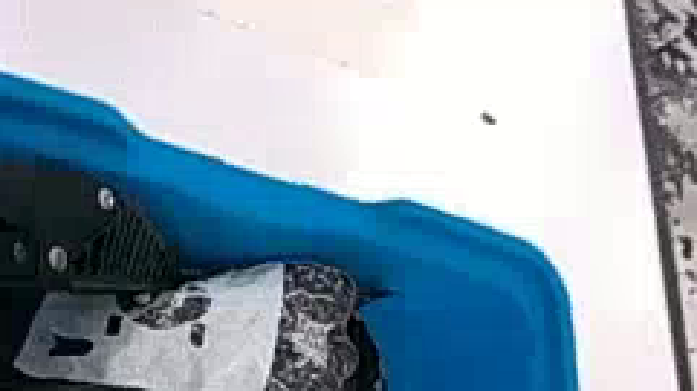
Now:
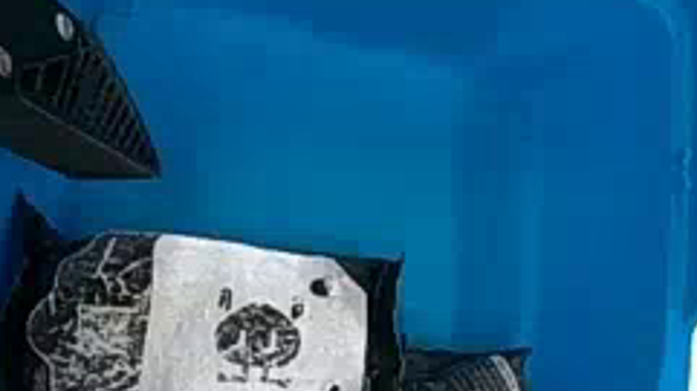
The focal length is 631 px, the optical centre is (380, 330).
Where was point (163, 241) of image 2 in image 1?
out of view
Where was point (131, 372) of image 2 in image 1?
out of view
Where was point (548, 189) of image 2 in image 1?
out of view
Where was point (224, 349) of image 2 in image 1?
out of view
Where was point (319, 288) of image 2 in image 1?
out of view
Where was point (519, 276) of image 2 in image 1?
out of view
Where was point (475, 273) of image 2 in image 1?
out of view
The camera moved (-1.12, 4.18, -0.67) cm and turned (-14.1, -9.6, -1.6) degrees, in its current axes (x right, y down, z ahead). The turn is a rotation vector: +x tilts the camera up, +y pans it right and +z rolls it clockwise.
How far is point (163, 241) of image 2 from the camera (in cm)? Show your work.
In image 1: out of view, so can't triangulate
Depth ≈ 17.9 cm
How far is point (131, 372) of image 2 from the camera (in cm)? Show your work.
In image 1: out of view, so can't triangulate
Depth ≈ 17.6 cm
